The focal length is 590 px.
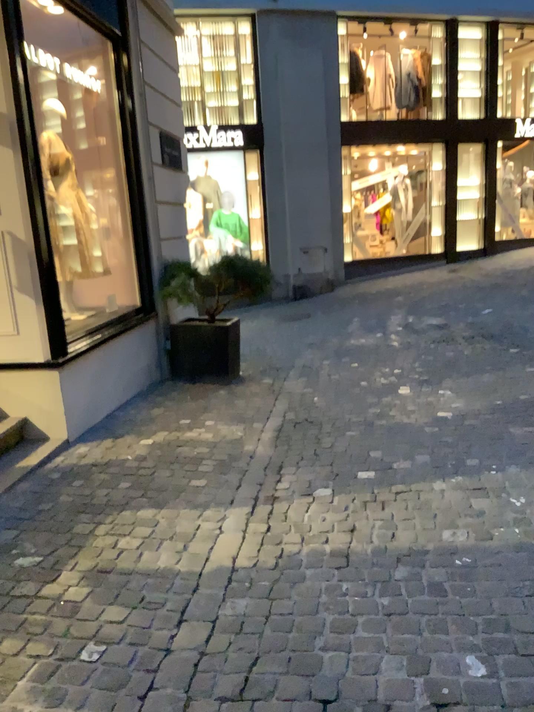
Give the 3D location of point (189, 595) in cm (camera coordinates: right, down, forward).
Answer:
(-30, 96, 231)

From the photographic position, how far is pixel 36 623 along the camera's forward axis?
7.05 ft

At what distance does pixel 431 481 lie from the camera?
3109 mm

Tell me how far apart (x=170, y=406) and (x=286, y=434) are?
46.9 inches

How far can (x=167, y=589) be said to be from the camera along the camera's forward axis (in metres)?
2.36

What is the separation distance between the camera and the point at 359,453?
3.66 m

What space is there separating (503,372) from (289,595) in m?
3.38

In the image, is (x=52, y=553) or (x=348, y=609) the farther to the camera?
(x=52, y=553)

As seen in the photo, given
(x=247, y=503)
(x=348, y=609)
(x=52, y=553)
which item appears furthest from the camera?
(x=247, y=503)

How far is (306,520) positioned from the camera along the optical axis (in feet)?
9.41

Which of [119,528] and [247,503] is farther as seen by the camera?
[247,503]

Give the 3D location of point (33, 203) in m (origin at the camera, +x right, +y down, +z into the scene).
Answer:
(-1.51, -0.94, 3.86)

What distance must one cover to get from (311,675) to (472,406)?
2.82 m

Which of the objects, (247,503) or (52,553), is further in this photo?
(247,503)

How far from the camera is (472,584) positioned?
217 centimetres

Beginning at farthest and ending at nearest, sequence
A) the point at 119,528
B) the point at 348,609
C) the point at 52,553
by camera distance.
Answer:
1. the point at 119,528
2. the point at 52,553
3. the point at 348,609

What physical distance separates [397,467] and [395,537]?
0.80 meters

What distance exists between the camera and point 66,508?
121 inches

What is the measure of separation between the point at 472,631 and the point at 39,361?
318cm

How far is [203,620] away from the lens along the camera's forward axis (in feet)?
7.07

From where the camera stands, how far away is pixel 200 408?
4.85m

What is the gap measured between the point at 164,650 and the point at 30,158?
3113 mm

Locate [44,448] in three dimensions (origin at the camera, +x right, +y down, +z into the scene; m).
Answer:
(-1.48, 0.67, 3.97)
